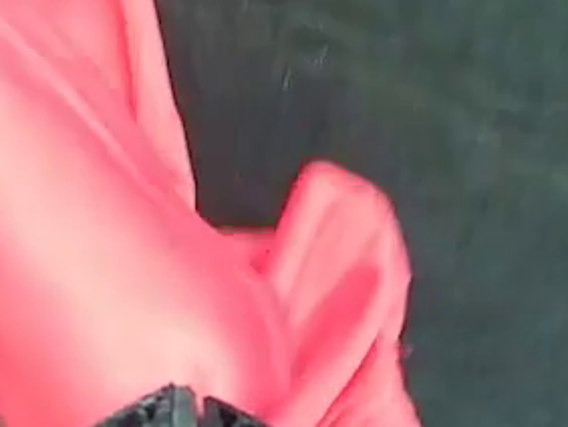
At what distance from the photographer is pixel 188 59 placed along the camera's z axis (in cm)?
25.4

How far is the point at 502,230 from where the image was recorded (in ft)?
0.875

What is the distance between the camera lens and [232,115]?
10.10 inches

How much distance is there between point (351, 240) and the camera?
240 mm

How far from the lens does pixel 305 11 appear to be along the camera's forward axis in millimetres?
256

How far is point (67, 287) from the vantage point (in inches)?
7.83

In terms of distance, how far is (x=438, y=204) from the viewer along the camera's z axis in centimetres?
26.4

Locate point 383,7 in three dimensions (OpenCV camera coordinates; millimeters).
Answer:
(27, -56, 257)

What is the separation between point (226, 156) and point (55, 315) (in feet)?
0.257

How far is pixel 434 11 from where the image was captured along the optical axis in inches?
10.18

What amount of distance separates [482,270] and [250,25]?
3.78 inches

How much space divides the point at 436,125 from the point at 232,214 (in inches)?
2.45

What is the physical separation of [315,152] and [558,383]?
9.9cm

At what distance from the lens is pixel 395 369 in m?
0.245

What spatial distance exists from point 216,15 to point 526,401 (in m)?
0.143

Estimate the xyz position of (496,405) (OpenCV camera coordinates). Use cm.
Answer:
(6.3, 5.7, 27.2)

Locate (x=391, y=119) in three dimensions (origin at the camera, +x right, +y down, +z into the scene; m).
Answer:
(0.030, -0.026, 0.261)
